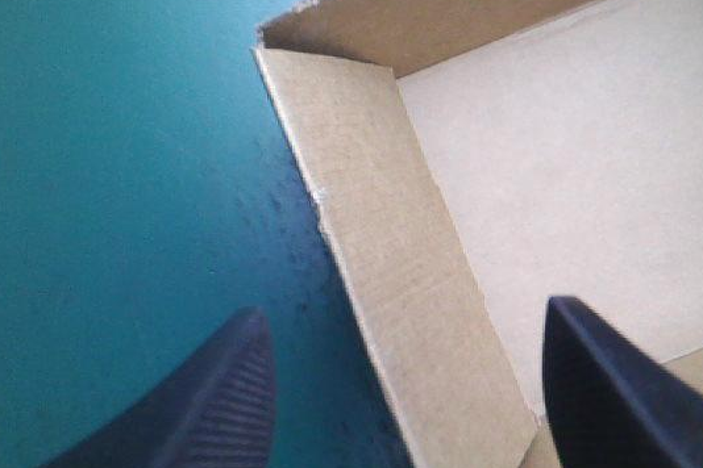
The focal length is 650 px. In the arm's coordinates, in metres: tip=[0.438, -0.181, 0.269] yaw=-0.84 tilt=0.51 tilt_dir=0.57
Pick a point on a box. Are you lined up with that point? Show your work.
Box: pixel (566, 99)
Going straight down, the gripper lands at: (369, 301)
Offset right in the image ≈ 0.105 m
Offset up in the image ≈ 0.102 m
Image right, in the arm's axes = (cos(yaw), sin(yaw)) = (cos(-0.84), sin(-0.84)) = (0.667, -0.745)
Image up, in the arm's axes = (-sin(yaw), cos(yaw)) = (0.745, 0.667)
Move = offset right · image right + offset up · image up = 0.105 · (0.667, -0.745) + 0.102 · (0.745, 0.667) = (0.146, -0.010) m
Target = tip + move = (0.438, -0.181) + (0.146, -0.010) = (0.584, -0.191) m
Distance to move = √(0.146² + (-0.010)²) = 0.146 m
Lined up (within 0.02 m)? 0.146 ≥ 0.02, so no
